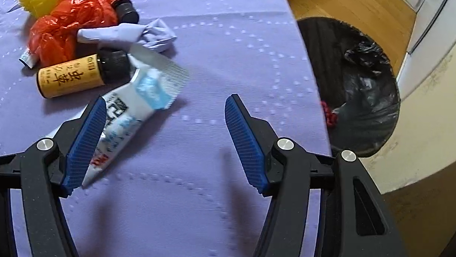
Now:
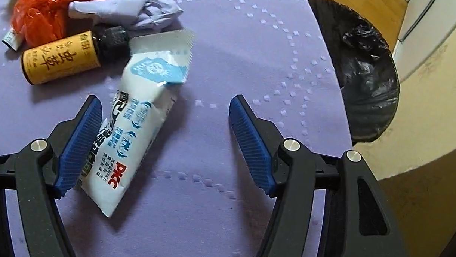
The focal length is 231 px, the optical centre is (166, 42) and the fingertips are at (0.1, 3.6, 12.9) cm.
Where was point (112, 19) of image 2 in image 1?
[114, 44]
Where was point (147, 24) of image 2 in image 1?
[145, 49]
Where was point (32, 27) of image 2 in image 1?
[46, 49]
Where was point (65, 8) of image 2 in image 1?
[75, 34]
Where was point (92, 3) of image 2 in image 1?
[97, 30]
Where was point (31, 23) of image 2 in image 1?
[45, 46]
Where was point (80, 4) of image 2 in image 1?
[87, 31]
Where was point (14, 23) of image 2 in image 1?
[30, 44]
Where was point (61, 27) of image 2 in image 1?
[71, 50]
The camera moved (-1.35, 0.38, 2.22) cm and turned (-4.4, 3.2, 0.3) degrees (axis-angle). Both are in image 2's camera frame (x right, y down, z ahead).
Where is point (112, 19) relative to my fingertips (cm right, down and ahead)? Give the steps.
In image 1: (114, 44)
Lens distortion: small
Corrected for the turn = (114, 44) rotated by (4.4, -3.2, -0.3) degrees = (100, 26)
Parallax in x = 100 - 112 = -12 px
Pixels from centre = 100 - 166 = -66 px
Depth = (focal length · move right - pixels from centre · move ahead) / parallax = (231 · (-1.35) - (-66) · 2.22) / (-12) = (-311.85 - (-146.52)) / (-12) = -165.33 / (-12) = 13.8 cm
Right of the camera = (x - centre x) · depth / focal length = (112 - 166) · 13.8 / 231 = -3.2 cm
Down from the camera = (y - centre y) · depth / focal length = (19 - 42) · 13.8 / 231 = -1.4 cm
From the fingertips = (right, down, depth) - fingertips = (-3.2, -1.4, 13.8) - (0.1, 3.6, 12.9) = (-3.3, -5.0, 0.9) cm
Between the fingers? no
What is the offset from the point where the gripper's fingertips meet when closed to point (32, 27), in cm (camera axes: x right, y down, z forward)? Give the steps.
In image 1: (46, 49)
Lens distortion: too large to triangulate
Depth by eye ≈ 13.6 cm
Right of the camera ≈ -9.0 cm
Down from the camera ≈ -0.9 cm
From the fingertips = (right, down, depth) - fingertips = (-9.0, -0.9, 13.6) - (0.1, 3.6, 12.9) = (-9.1, -4.5, 0.7) cm
Between the fingers? no
